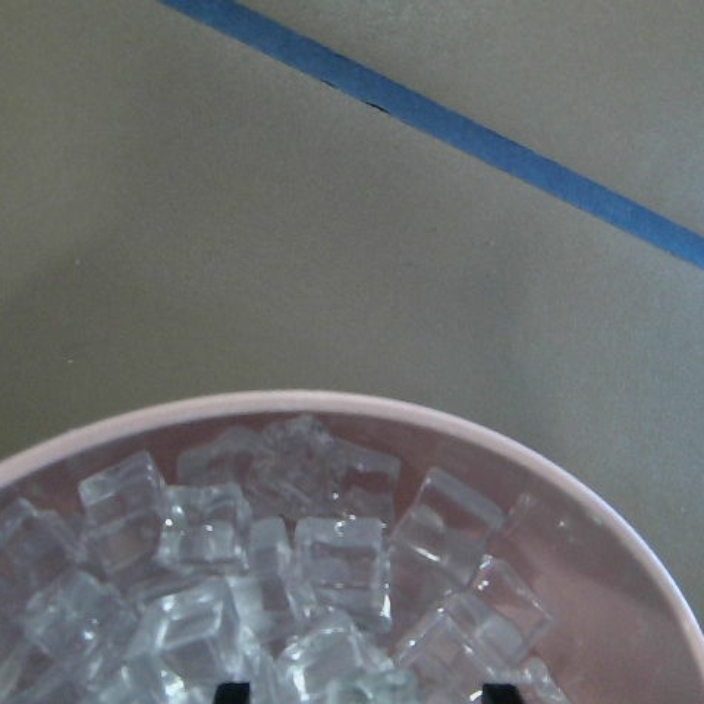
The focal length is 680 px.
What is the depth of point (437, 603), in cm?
17.6
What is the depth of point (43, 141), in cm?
19.9
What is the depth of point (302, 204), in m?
0.21
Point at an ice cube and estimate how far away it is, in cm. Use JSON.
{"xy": [342, 561], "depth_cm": 16.9}
